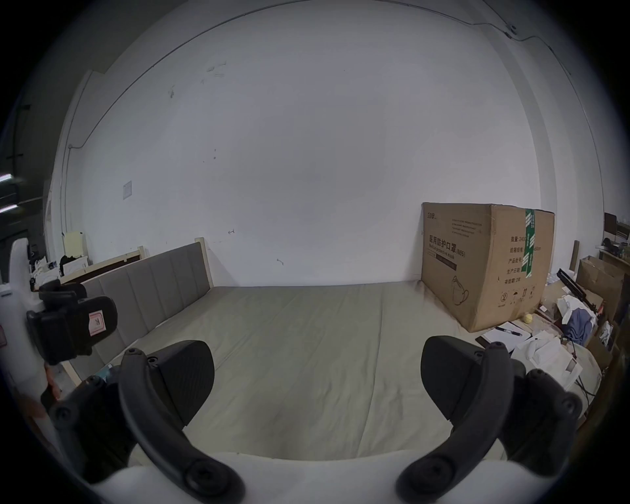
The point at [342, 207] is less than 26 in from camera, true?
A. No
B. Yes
A
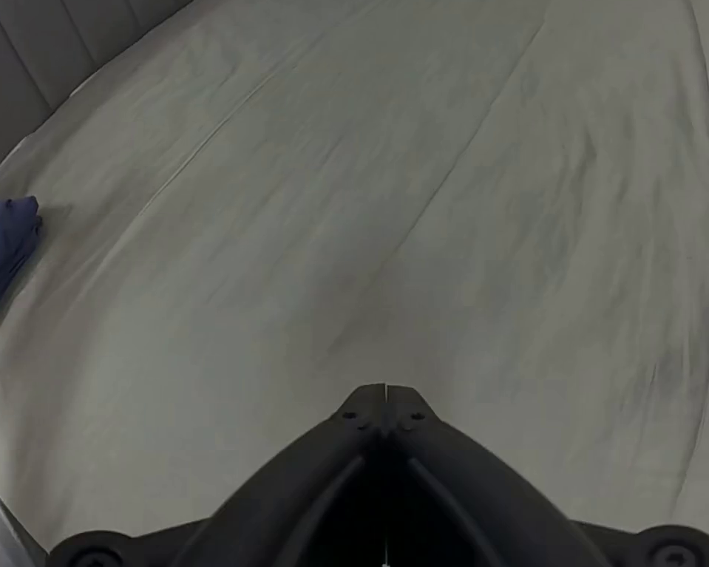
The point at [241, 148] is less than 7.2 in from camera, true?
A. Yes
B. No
B
